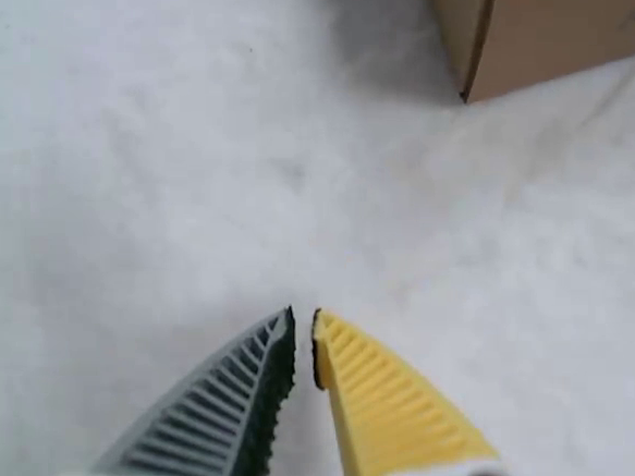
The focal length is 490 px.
As the crow flies, the surface at column 184, row 133 to the surface at column 248, row 370 is 9cm.
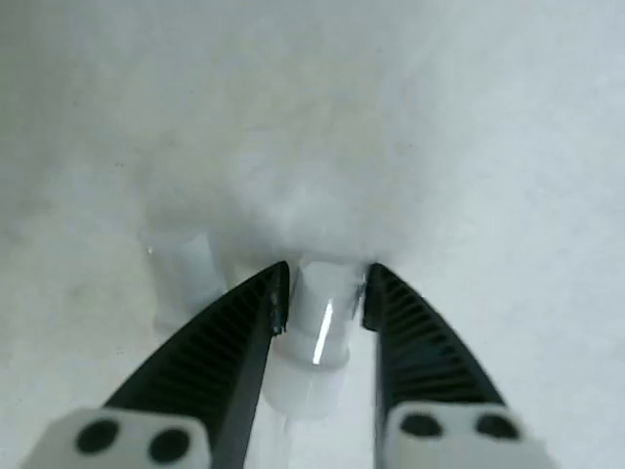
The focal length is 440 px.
As the crow flies, the surface at column 501, row 375 to the surface at column 340, row 346 is 6cm.
